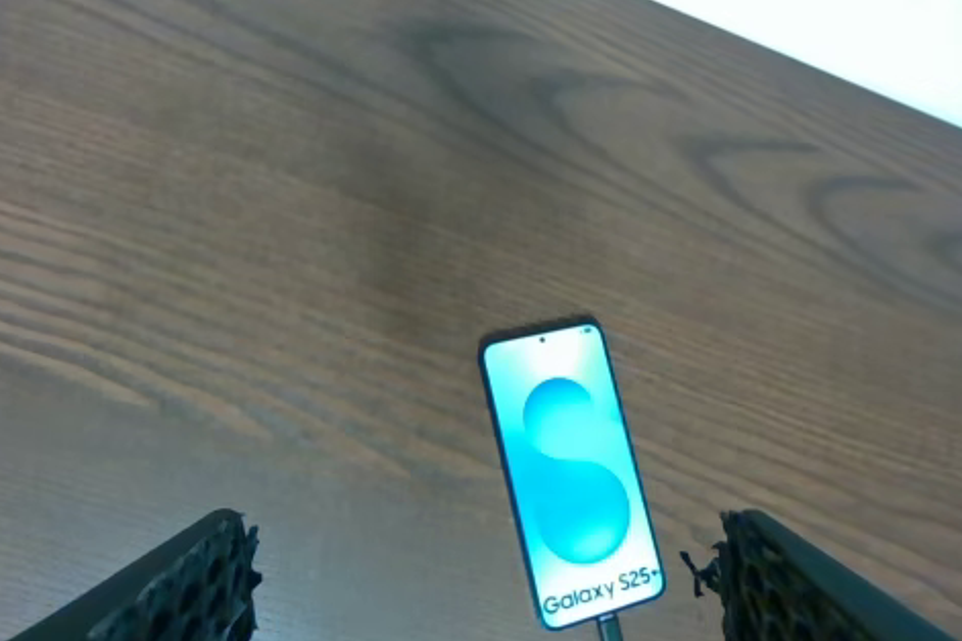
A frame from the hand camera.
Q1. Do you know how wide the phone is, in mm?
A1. 74

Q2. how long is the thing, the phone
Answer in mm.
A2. 160

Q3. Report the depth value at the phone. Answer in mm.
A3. 359

